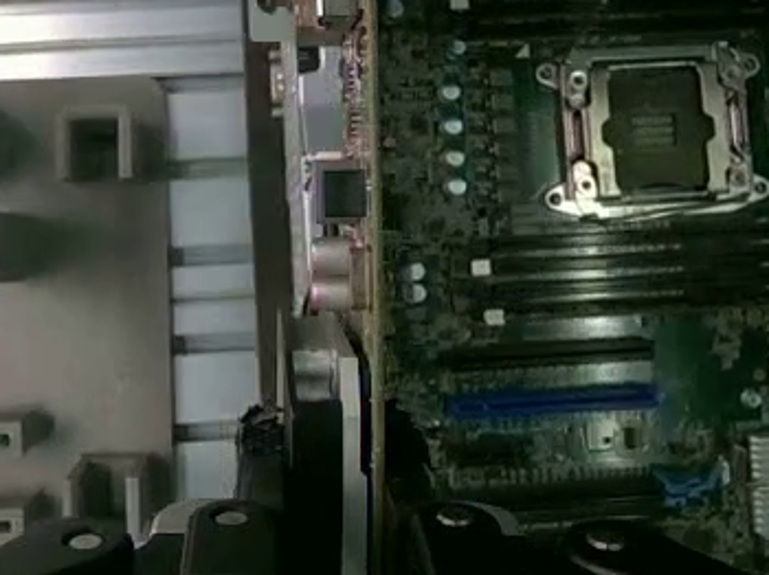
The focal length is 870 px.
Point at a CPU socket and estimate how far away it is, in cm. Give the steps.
Location: (653, 117)
Opposite edges: (561, 137), (747, 124)
Apparent size = sqrt((747 - 561)^2 + (137 - 124)^2) = 186 px
True size ≈ 8.5 cm
Depth = focal length * true size / apparent size = 870 * 8.5 / 186 = 39.8 cm
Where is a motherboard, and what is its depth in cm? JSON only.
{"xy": [673, 183], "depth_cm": 38.2}
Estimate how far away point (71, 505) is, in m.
0.35
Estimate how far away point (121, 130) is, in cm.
35.7
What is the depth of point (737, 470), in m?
0.38
